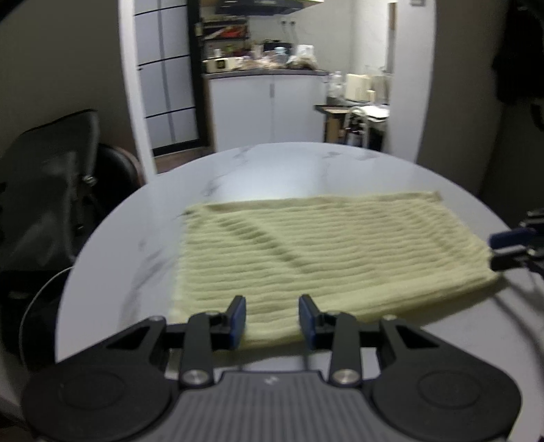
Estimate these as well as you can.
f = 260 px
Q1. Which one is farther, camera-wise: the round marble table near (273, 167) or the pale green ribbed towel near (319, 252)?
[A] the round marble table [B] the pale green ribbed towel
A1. [A] the round marble table

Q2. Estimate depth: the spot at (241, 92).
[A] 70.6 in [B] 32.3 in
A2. [A] 70.6 in

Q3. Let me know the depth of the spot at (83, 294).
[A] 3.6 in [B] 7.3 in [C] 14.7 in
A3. [B] 7.3 in

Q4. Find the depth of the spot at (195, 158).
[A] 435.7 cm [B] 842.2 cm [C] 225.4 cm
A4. [C] 225.4 cm

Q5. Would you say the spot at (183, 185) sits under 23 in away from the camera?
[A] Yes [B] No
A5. [A] Yes

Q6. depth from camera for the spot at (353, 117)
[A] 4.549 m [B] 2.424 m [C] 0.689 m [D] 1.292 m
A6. [D] 1.292 m

